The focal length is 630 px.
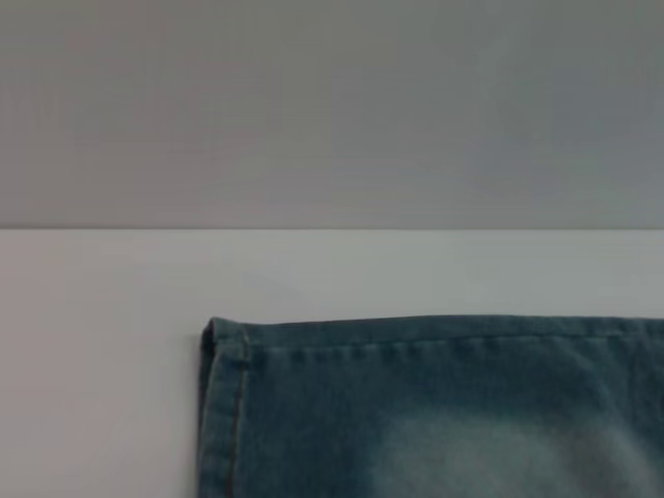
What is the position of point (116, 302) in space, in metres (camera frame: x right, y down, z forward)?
(-0.119, 0.029, 0.362)

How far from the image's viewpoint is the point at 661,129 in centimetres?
46.0

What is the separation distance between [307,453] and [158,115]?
205 mm

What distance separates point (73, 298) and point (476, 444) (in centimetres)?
23.4

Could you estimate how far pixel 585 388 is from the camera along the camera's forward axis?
369 mm

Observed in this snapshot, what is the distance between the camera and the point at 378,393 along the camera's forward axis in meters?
0.34

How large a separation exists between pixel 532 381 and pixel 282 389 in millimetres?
147

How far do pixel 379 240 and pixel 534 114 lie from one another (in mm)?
135

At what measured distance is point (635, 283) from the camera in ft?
1.55

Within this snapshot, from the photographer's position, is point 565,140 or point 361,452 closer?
point 361,452

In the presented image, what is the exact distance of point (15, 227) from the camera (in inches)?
15.71

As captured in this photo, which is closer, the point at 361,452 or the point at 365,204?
the point at 361,452

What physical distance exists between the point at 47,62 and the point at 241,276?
6.33 inches

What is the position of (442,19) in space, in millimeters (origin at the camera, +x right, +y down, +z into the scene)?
(67, -132, 362)

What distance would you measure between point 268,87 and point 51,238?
0.17 meters

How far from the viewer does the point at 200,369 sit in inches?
13.10

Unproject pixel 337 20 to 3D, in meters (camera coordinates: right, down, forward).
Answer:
(0.007, -0.127, 0.348)

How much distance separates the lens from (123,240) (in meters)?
0.41

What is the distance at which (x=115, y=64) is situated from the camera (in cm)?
33.8

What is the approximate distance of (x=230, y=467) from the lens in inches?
11.43

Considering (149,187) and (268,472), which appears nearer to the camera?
(268,472)
